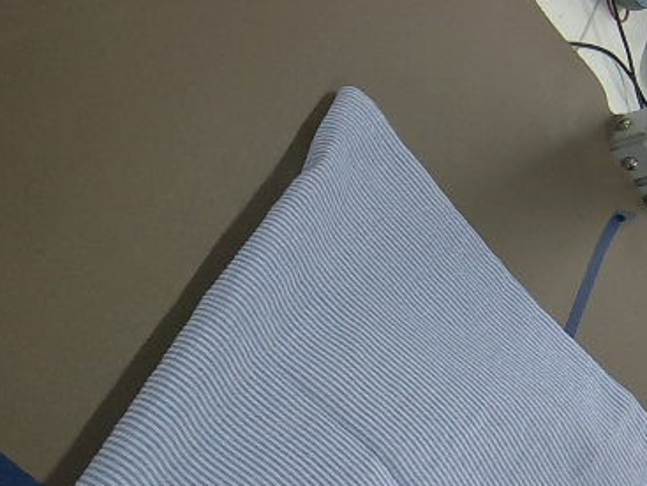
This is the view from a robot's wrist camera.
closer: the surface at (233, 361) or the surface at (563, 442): the surface at (233, 361)
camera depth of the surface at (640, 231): 556 millimetres
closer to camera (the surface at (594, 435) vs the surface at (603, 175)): the surface at (594, 435)
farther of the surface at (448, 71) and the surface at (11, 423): the surface at (448, 71)
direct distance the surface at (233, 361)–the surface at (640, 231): 343 millimetres
